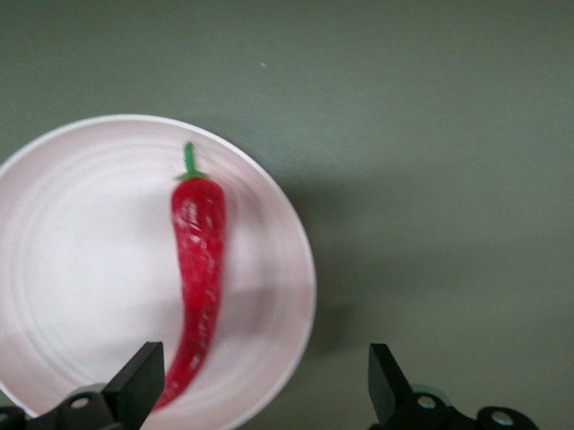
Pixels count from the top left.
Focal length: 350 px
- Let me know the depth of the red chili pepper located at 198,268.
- 18.8 cm
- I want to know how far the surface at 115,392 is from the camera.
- 11.4 cm
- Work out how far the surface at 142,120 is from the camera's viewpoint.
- 18.5 cm
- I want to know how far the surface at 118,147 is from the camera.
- 19.9 cm
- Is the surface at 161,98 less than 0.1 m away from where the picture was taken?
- no
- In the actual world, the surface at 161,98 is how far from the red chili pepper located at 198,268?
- 10.6 cm
